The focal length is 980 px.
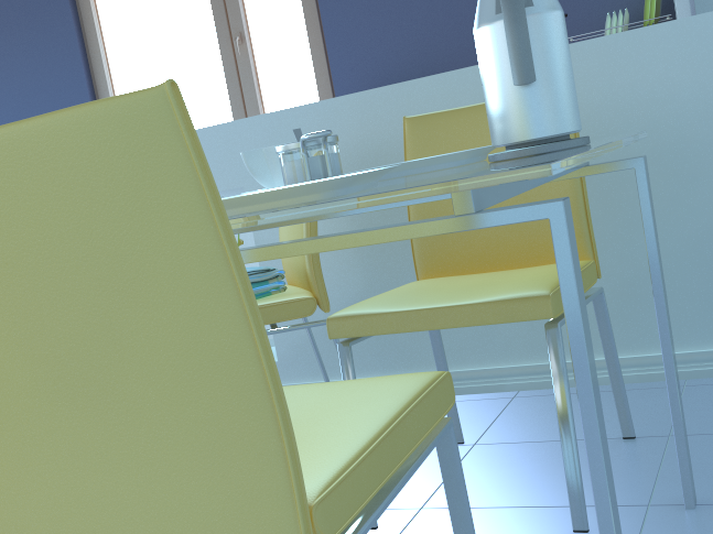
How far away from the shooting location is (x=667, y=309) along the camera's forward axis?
153 centimetres

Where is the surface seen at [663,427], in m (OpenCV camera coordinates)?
(0.61, 0.32, 1.97)

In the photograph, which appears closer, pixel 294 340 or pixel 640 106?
pixel 640 106

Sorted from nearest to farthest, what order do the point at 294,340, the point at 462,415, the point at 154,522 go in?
the point at 154,522, the point at 462,415, the point at 294,340

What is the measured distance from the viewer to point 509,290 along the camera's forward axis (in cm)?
157

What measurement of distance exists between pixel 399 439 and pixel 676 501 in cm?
84

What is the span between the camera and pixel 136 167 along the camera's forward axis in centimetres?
67

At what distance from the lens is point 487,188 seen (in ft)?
3.29

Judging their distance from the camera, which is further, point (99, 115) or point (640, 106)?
point (640, 106)

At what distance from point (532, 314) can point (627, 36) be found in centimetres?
99

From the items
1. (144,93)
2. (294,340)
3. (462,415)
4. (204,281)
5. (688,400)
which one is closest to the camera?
(144,93)

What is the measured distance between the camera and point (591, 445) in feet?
3.09

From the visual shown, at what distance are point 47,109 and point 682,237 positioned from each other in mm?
4221

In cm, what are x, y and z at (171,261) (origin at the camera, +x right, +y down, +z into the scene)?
(-13, 0, 70)

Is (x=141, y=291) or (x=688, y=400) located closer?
(x=141, y=291)

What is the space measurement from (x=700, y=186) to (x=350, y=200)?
148 cm

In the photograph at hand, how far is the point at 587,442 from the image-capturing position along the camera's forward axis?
0.94 m

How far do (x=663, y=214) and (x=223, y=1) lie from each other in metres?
3.37

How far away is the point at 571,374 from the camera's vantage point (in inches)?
93.9

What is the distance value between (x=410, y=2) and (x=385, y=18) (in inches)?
5.6

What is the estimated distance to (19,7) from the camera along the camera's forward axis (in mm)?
5503

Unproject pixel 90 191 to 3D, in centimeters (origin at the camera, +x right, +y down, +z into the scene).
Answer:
(-19, -5, 68)

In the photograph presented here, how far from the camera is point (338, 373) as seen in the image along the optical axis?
2636 millimetres
